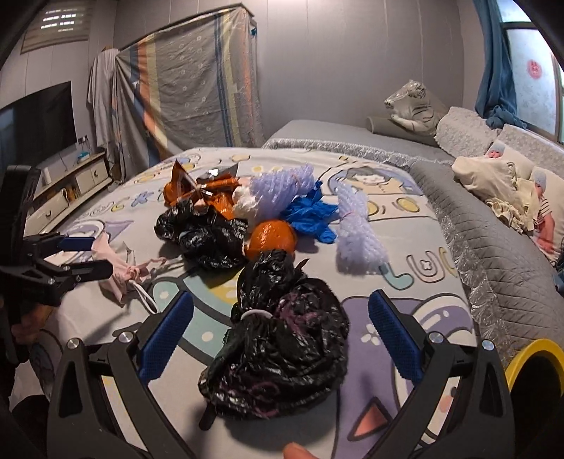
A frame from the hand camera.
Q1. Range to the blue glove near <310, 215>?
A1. approx. 26.4 cm

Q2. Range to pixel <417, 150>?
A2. approx. 130.2 cm

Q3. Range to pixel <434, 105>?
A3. approx. 144.9 cm

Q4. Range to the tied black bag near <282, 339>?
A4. approx. 10.4 cm

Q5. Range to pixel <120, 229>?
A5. approx. 28.0 cm

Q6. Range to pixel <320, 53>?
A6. approx. 156.5 cm

